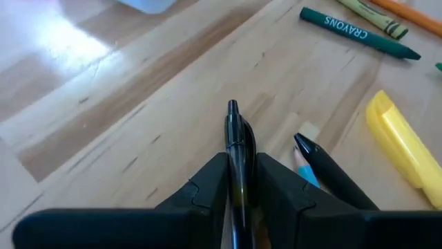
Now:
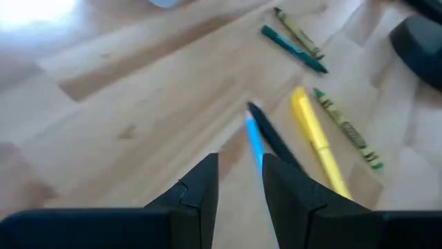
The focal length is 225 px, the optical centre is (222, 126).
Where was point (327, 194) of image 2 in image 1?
on the gripper
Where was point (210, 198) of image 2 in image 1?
on the gripper
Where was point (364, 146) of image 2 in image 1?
out of view
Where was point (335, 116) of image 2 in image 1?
out of view
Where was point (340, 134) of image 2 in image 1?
out of view
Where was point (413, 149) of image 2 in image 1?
out of view
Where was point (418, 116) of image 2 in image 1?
out of view
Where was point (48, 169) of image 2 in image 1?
out of view
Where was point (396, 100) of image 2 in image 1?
out of view
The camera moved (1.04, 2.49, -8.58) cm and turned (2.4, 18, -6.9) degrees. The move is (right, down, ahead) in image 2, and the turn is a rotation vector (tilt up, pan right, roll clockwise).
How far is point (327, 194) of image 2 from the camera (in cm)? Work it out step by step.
Same point in image 1: it moves with the camera, so can't triangulate
Depth ≈ 6.5 cm
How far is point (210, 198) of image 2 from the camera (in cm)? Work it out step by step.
Same point in image 1: it moves with the camera, so can't triangulate
Depth ≈ 7.8 cm
